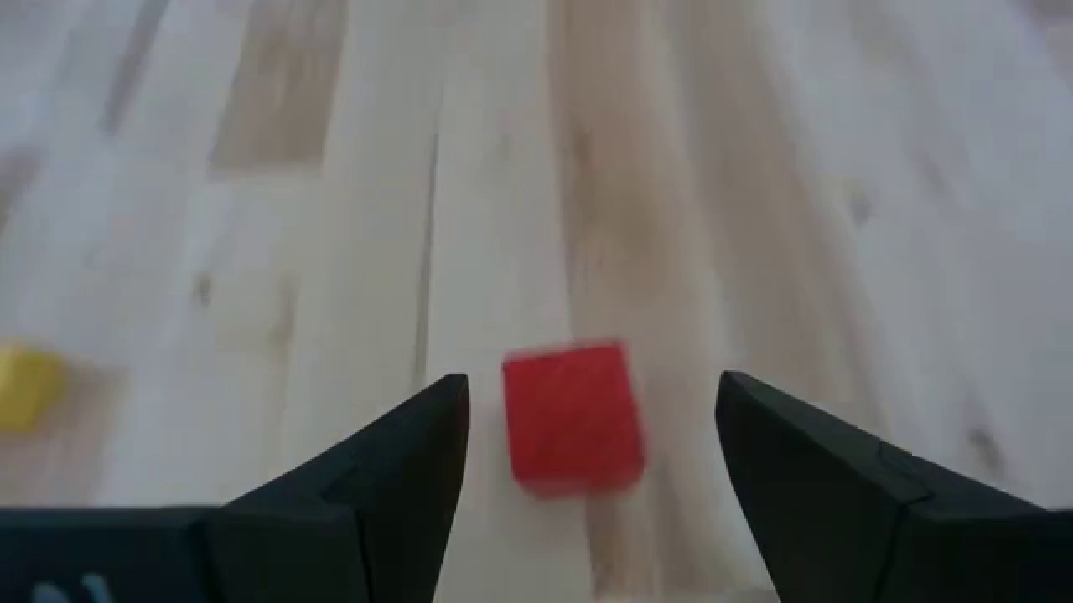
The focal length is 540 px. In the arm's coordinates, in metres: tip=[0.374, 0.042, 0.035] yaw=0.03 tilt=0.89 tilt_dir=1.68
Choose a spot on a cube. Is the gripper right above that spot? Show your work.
Cube: pixel (572, 417)
Where the gripper would land: (597, 414)
Error right in the image ≈ -0.006 m
Error up in the image ≈ -0.001 m
Image right, in the arm's axes = (cos(yaw), sin(yaw)) = (cos(0.03), sin(0.03)) = (1.000, 0.030)
Image up, in the arm's axes = (-sin(yaw), cos(yaw)) = (-0.030, 1.000)
Move = error right * image right + error up * image up = -0.006 * (1.000, 0.030) + (-0.001) * (-0.030, 1.000) = (-0.006, -0.001) m
New position = tip + move = (0.374, 0.042) + (-0.006, -0.001) = (0.368, 0.041) m
Length of the move = sqrt((-0.006)^2 + (-0.001)^2) = 0.006 m
Lined up (within 0.02 m)? 0.006 < 0.02, so yes
